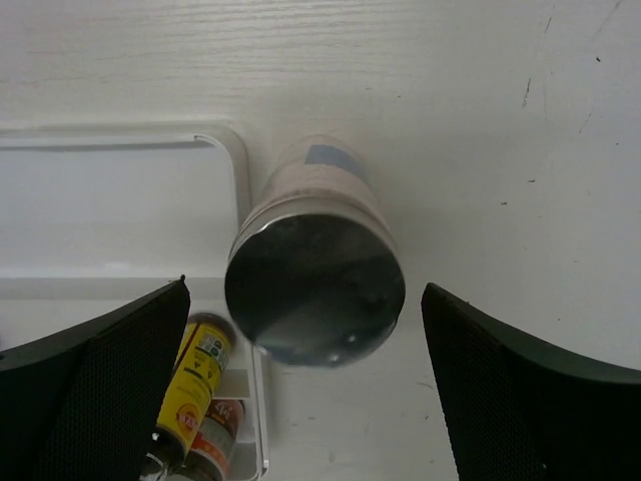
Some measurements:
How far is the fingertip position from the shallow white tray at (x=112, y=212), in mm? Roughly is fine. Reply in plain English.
The distance from the fingertips to the shallow white tray is 178mm.

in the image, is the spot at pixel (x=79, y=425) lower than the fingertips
Yes.

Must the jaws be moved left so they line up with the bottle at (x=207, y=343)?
yes

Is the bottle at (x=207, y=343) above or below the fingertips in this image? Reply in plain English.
The bottle at (x=207, y=343) appears below the fingertips in the image.

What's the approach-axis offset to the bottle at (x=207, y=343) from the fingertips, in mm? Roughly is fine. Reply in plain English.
Along the tool axis, the bottle at (x=207, y=343) sits beyond the tool tip by 34mm.

